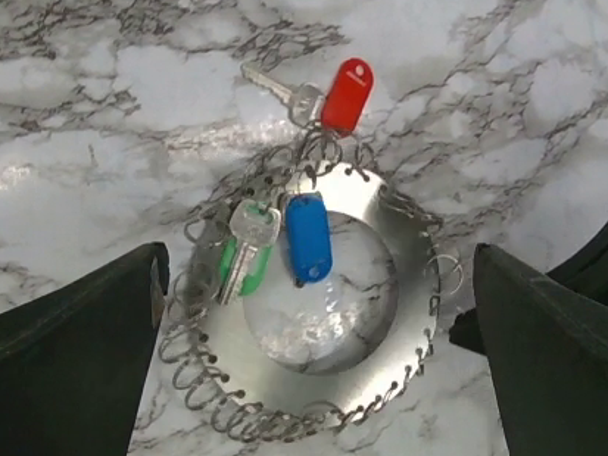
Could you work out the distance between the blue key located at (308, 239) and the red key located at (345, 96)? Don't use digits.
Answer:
eight centimetres
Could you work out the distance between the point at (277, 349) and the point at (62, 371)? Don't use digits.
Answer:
twenty-two centimetres
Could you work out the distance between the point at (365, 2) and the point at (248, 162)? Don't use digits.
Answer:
twelve centimetres
